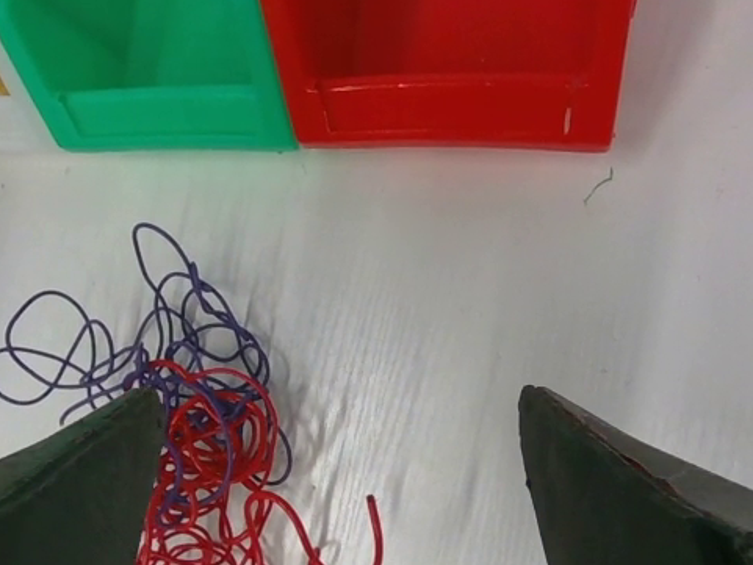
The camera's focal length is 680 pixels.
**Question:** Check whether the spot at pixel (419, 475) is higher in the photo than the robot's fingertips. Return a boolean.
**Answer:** false

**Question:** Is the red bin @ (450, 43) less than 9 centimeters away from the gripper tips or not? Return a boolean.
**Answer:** false

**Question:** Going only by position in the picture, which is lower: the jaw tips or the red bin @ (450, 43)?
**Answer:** the jaw tips

